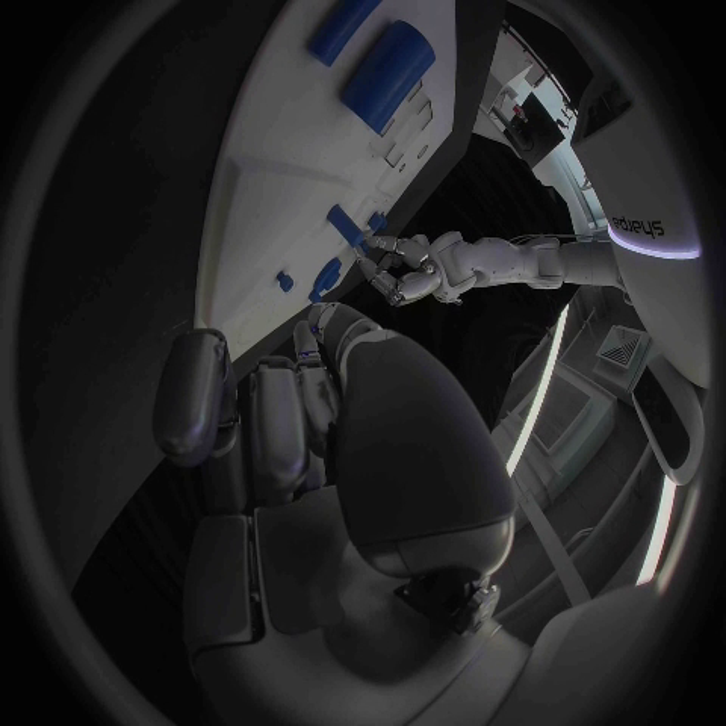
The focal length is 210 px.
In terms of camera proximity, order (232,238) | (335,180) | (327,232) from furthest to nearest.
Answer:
1. (327,232)
2. (335,180)
3. (232,238)

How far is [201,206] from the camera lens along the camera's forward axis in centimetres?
8.0

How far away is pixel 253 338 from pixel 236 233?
0.616 feet

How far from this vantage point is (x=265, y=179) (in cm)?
8.7

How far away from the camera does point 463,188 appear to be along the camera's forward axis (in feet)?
3.487

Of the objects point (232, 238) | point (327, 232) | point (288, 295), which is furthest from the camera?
point (288, 295)

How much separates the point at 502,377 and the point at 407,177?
4.541ft

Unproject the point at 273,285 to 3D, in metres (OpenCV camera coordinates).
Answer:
(-0.082, -0.060, 0.184)

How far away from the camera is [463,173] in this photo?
40.81 inches

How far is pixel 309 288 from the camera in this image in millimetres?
322

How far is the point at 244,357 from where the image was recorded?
292 mm

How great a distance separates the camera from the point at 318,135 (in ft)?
0.317

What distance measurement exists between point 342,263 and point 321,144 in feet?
0.950

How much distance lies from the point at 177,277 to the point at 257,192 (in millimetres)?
67

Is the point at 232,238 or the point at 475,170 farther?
the point at 475,170

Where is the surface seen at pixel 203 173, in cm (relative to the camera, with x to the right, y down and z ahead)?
(-7.4, -7.3, 6.5)

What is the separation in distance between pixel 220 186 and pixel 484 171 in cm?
167.9

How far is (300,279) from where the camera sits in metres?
0.249

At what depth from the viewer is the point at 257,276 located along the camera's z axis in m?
0.148

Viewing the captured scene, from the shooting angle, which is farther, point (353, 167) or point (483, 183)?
point (483, 183)

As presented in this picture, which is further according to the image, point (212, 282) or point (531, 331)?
point (531, 331)

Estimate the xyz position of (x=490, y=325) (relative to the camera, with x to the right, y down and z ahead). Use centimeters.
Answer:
(85.2, -18.6, 113.3)

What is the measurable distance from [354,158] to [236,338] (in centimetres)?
20.1
